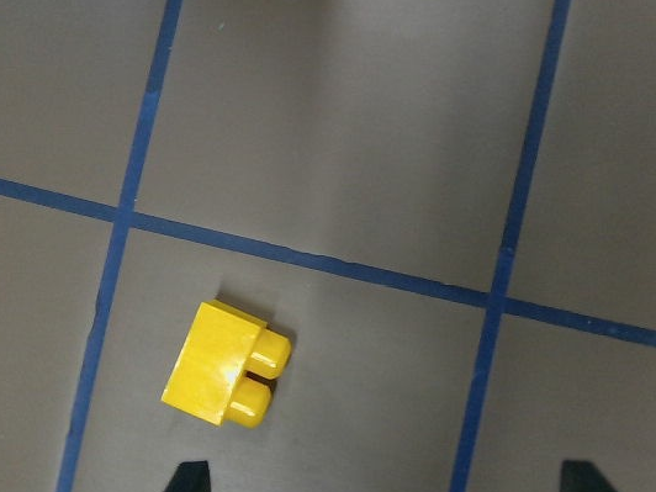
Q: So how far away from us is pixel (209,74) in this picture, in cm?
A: The depth is 37.6 cm.
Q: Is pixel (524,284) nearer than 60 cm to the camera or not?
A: Yep.
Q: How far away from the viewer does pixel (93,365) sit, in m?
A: 0.382 m.
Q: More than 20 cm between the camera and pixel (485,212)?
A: Yep.
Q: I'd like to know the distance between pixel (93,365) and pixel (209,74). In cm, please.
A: approx 20.4 cm
